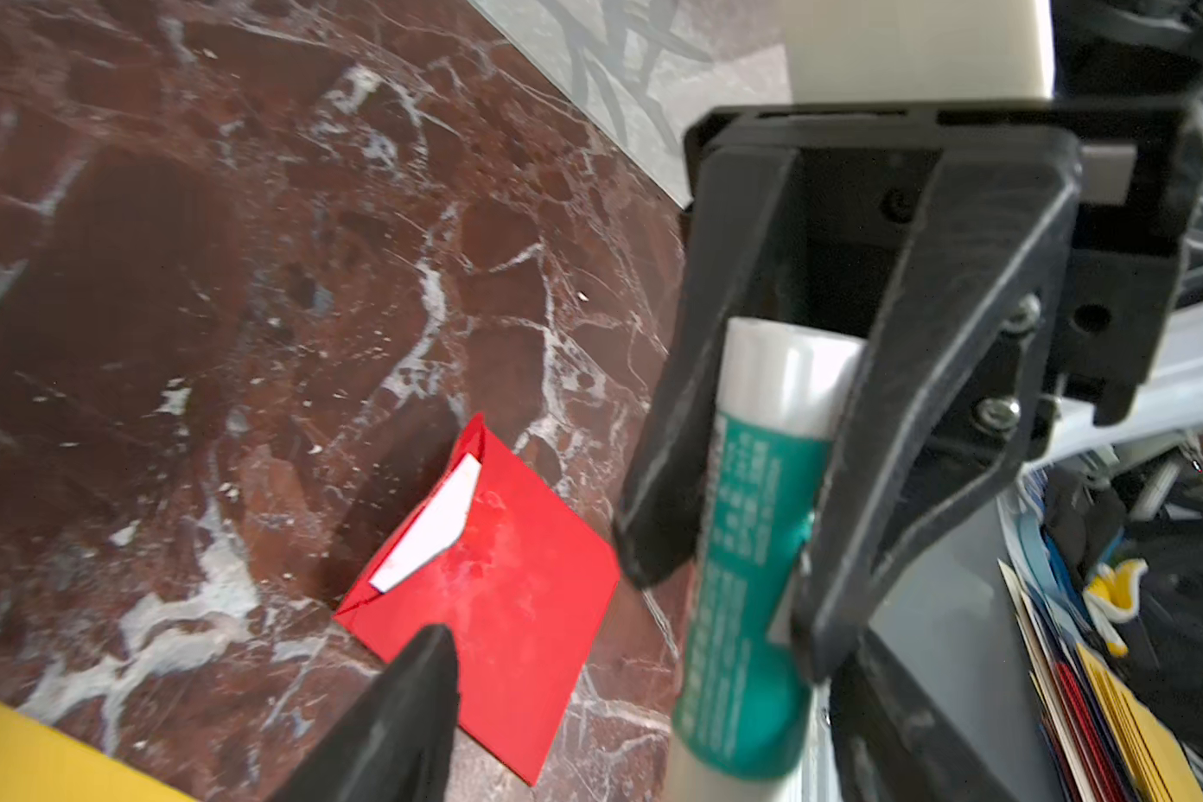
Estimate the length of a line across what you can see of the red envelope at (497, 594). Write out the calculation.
True size ~ 11.0 cm
Edges: (408, 518), (582, 667)
Size in pixels = sqrt((582 - 408)**2 + (667 - 518)**2) = 229 px
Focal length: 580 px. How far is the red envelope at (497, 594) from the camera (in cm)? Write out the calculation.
Depth = focal length * true size / size in pixels = 580 * 11.0 / 229 = 27.9 cm
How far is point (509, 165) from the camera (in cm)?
44.5
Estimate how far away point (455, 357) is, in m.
0.329
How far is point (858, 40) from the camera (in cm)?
11.6
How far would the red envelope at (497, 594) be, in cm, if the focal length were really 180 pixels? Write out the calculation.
Depth = focal length * true size / size in pixels = 180 * 11.0 / 229 = 8.6 cm
